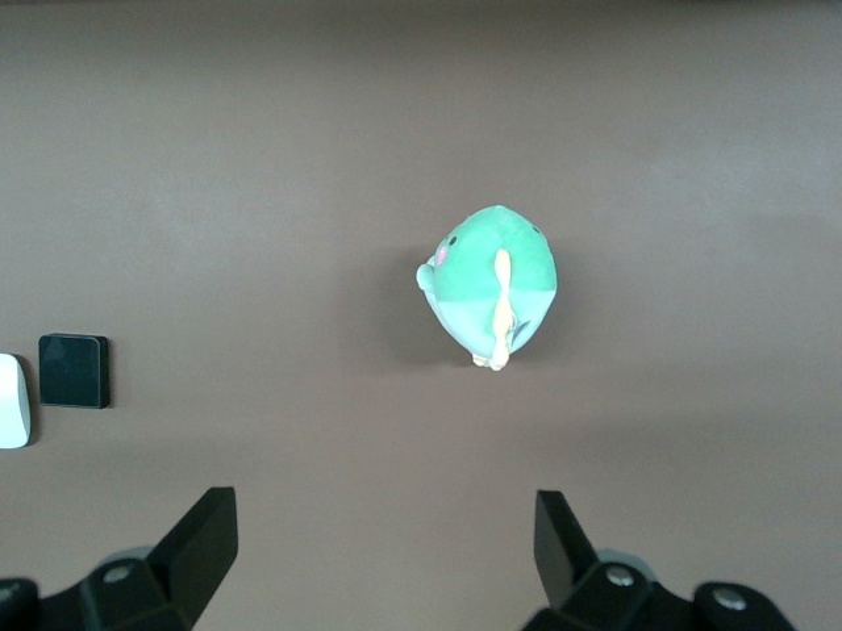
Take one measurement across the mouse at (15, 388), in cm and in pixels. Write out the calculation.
Real size ≈ 10.8 cm
Endpoints: (15, 356), (15, 447)
Size in the image = 447 − 356 = 91 px
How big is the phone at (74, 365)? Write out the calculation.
Real size ≈ 8.3 cm
Endpoints: (74, 335), (74, 406)
Size in the image = 406 − 335 = 71 px
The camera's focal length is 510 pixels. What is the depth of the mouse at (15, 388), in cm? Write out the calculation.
Distance from the camera = focal length × real size ÷ size in the image = 510 × 10.8 ÷ 91 = 60.5 cm
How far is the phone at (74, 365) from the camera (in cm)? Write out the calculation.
Distance from the camera = focal length × real size ÷ size in the image = 510 × 8.3 ÷ 71 = 59.6 cm
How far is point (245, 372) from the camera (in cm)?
59.1
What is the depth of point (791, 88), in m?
0.55
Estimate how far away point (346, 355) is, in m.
0.59
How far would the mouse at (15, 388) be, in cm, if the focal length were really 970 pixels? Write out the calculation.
Distance from the camera = focal length × real size ÷ size in the image = 970 × 10.8 ÷ 91 = 115.1 cm
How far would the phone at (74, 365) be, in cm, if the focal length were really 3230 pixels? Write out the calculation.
Distance from the camera = focal length × real size ÷ size in the image = 3230 × 8.3 ÷ 71 = 377.6 cm
